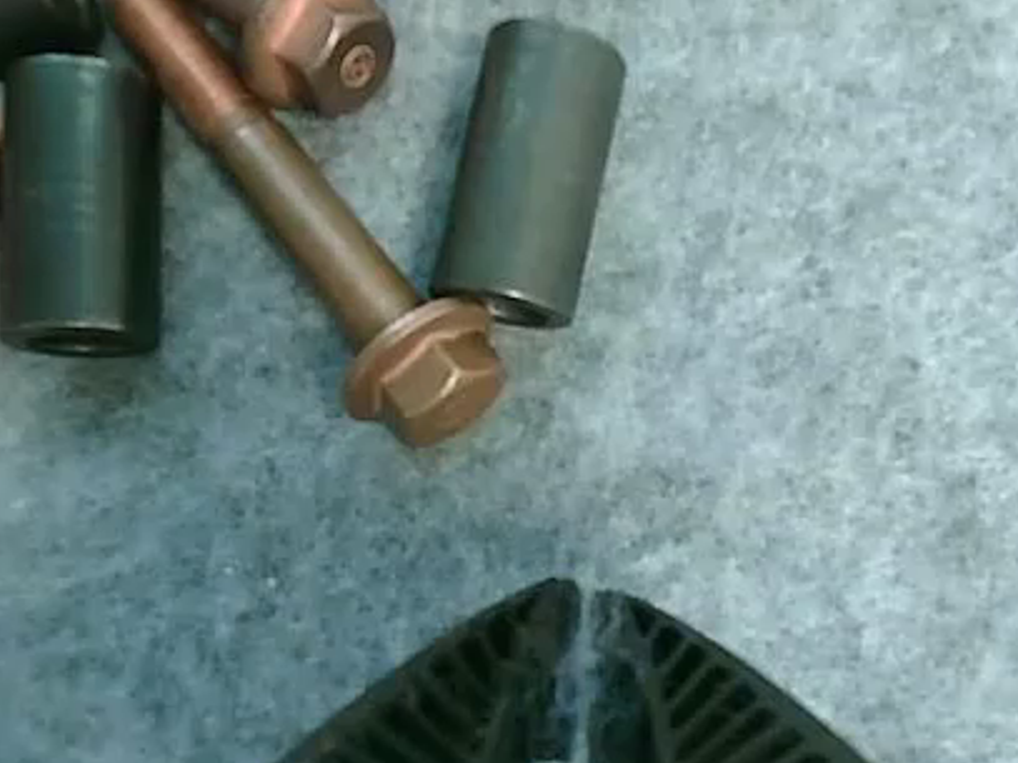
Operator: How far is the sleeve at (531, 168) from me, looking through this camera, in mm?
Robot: 132
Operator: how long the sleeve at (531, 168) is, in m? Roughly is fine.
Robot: 0.04
